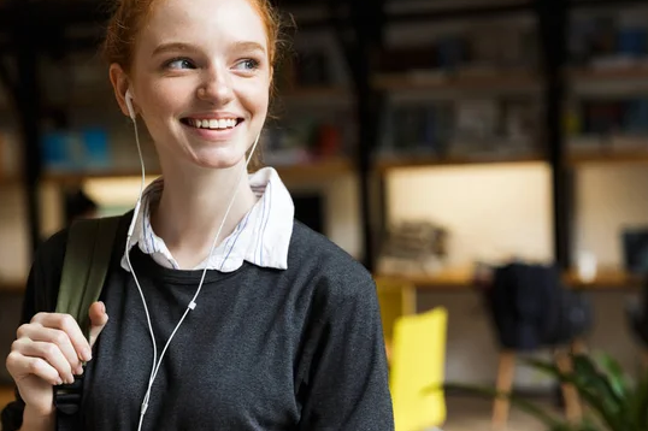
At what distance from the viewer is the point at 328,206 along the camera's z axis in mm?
7687

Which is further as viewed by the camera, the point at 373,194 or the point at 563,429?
the point at 373,194

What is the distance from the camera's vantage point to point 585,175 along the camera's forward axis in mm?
7219

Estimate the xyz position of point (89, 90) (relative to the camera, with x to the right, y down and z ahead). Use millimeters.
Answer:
(-1709, -909, 7898)

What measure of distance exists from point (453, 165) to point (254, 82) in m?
6.01

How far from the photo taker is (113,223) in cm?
136

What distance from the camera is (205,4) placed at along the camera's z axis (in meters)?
1.20

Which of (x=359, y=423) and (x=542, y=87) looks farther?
(x=542, y=87)

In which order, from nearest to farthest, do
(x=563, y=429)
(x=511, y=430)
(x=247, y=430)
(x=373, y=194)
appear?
(x=247, y=430), (x=563, y=429), (x=511, y=430), (x=373, y=194)

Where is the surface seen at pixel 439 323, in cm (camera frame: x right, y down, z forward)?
(50, 46, 466)

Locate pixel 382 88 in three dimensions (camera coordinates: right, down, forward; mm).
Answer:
(396, -862, 7327)

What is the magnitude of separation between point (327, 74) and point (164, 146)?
6.36 m

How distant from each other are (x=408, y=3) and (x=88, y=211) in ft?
10.7

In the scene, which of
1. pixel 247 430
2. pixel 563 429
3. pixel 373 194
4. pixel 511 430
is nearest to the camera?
pixel 247 430

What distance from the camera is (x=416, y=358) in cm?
450

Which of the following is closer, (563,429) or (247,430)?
(247,430)

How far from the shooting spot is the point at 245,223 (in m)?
1.30

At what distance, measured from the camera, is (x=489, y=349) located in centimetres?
744

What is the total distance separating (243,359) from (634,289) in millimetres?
6192

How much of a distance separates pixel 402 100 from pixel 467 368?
1916 mm

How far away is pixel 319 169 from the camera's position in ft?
24.0

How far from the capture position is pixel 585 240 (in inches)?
284

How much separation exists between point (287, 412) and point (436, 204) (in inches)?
250
